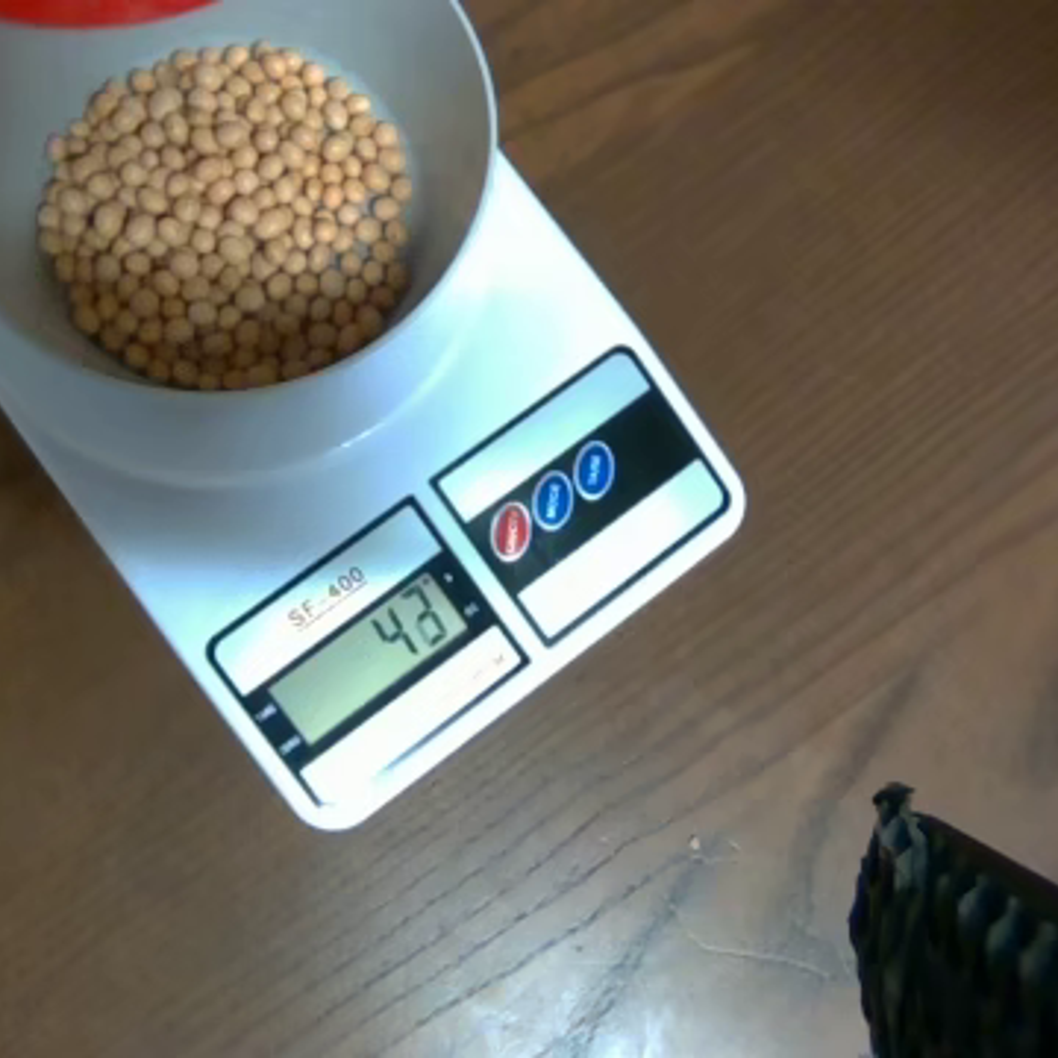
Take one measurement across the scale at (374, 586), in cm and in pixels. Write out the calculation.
Real size ~ 14.9 cm
Edges: (112, 560), (562, 235)
Size in pixels = sqrt((562 - 112)**2 + (560 - 235)**2) = 555 px
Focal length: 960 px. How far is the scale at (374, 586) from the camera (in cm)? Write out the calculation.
Depth = focal length * real size / size in pixels = 960 * 14.9 / 555 = 25.8 cm
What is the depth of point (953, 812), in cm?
27.4
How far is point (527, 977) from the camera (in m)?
0.258
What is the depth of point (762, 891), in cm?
26.7
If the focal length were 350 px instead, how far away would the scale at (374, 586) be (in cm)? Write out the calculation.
Depth = focal length * real size / size in pixels = 350 * 14.9 / 555 = 9.4 cm
